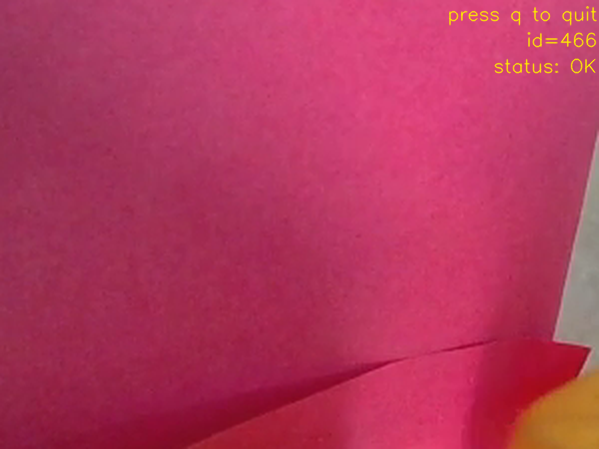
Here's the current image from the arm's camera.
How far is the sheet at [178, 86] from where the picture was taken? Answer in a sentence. The image puts the sheet at [178, 86] at a depth of 6 cm.
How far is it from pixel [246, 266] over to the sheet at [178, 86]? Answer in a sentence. Between pixel [246, 266] and the sheet at [178, 86], the distance is 2 cm.
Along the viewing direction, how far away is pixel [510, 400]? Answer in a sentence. The depth of pixel [510, 400] is 10 cm.
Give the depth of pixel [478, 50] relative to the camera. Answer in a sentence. The z-distance from the camera to pixel [478, 50] is 8 cm.
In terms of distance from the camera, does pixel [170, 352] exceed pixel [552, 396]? No.
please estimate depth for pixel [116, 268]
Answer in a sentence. From the viewpoint of this photo, pixel [116, 268] is 7 cm away.
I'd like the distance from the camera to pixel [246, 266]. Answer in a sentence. The range from the camera to pixel [246, 266] is 7 cm.
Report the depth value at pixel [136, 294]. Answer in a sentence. The z-distance from the camera to pixel [136, 294] is 7 cm.
